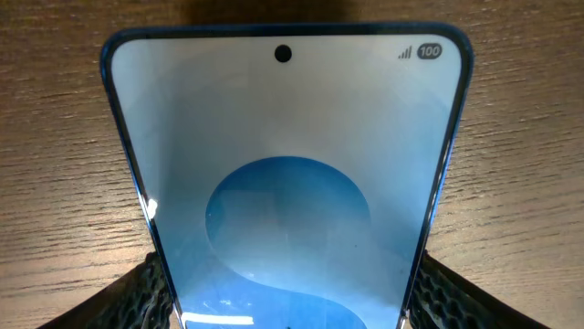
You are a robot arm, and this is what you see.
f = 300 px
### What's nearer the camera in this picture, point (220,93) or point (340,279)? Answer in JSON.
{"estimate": "point (220,93)"}

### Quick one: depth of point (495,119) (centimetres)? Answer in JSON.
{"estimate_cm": 9.8}

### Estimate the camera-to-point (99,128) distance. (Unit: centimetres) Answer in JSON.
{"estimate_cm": 9.2}

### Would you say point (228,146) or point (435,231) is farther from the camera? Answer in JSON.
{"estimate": "point (435,231)"}

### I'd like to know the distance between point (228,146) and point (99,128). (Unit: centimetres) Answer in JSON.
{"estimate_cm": 5.2}

